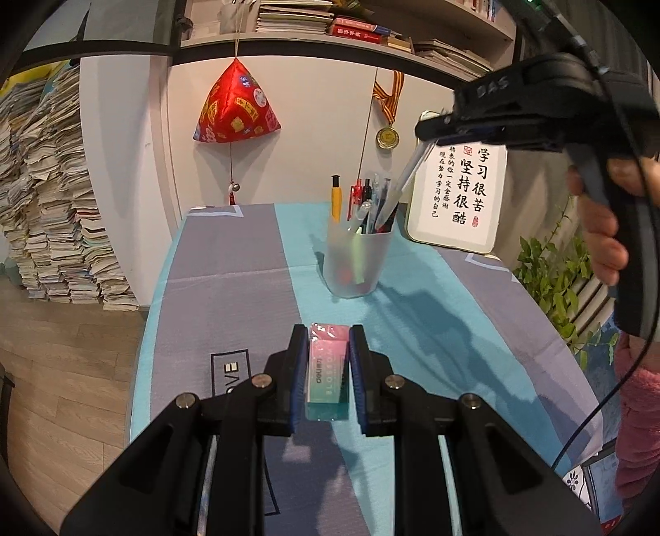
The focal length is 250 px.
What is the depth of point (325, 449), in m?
0.172
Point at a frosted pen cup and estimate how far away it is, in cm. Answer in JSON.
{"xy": [355, 264], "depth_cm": 27.5}
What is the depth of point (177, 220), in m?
0.638
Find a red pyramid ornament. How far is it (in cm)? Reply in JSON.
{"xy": [235, 107], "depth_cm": 37.5}
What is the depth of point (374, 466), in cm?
16.2
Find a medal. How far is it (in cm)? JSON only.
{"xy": [388, 138], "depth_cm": 61.5}
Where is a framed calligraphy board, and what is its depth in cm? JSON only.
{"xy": [458, 198], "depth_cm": 40.2}
